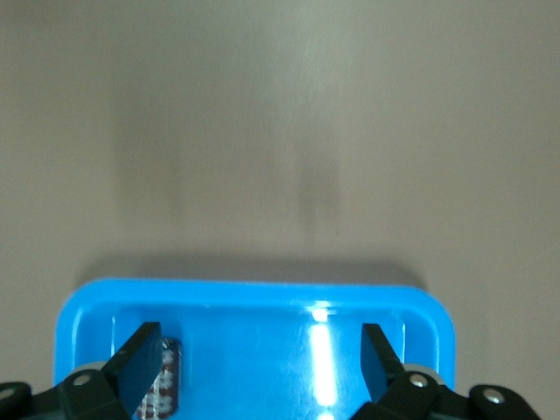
Prompt: Checking alignment with the capacitor located at [164, 388]: does the arm go left or right?
Response: Left.

Prompt: Tell me how much farther the gripper must advance to line up with the capacitor located at [164, 388]. No need to be exact.
Response: About 5 cm.

Prompt: Report the capacitor located at [164, 388]'s offset above or below the gripper's aim line in the tool frame. No need to be exact.
Response: About 6 cm down.

